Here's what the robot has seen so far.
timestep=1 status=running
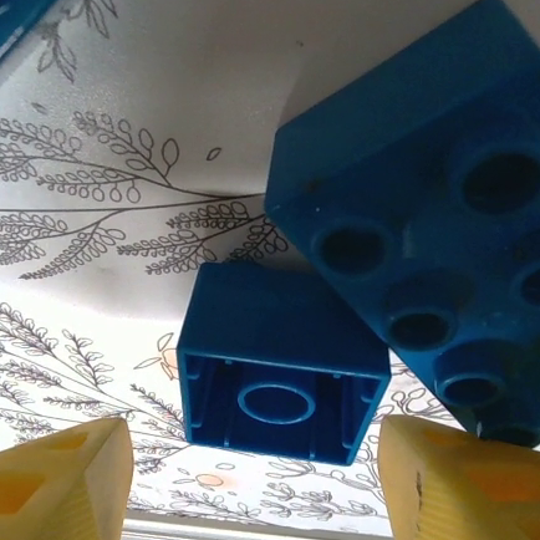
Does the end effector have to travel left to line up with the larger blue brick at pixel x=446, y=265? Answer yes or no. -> No
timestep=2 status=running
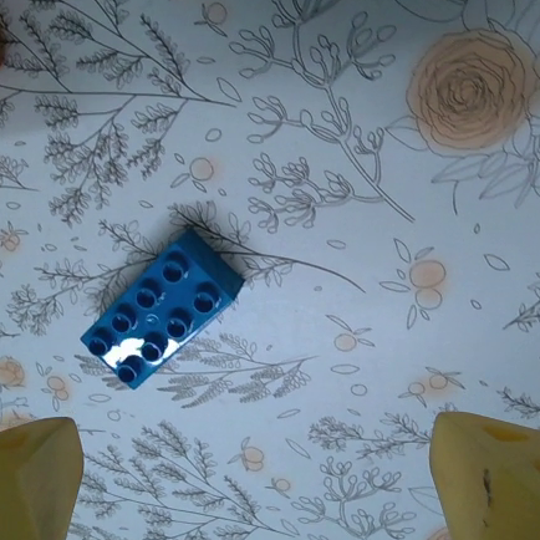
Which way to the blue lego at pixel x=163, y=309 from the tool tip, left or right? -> Should be left.
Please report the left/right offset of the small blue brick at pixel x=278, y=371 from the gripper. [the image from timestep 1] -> Looks like 0.003 m to the right.
